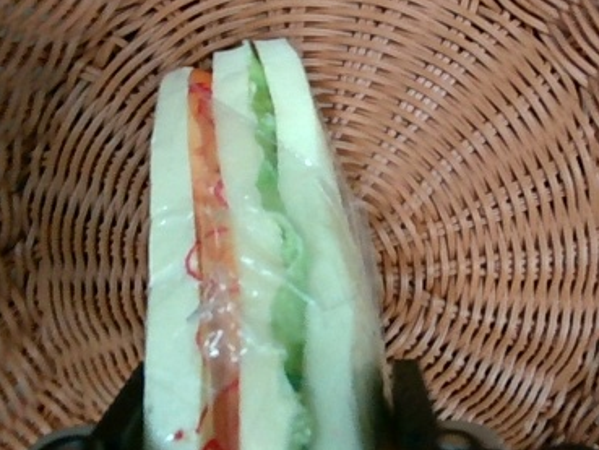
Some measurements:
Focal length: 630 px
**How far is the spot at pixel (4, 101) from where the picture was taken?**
21.9 cm

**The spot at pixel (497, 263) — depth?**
22.4 cm

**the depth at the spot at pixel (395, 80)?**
21.2 cm

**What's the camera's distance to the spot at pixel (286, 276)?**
14.5 cm

